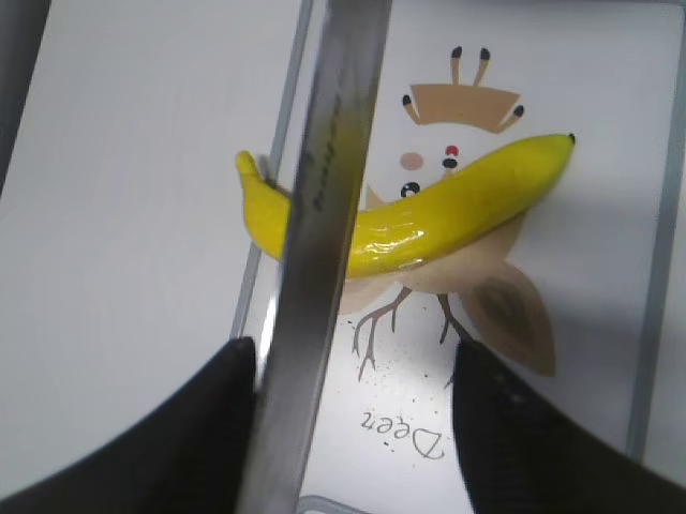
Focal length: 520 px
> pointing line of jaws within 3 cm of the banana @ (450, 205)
no
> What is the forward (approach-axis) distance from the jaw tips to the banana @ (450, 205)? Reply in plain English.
14.4 cm.
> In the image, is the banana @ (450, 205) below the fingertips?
No.
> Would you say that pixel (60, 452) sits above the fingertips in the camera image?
No.
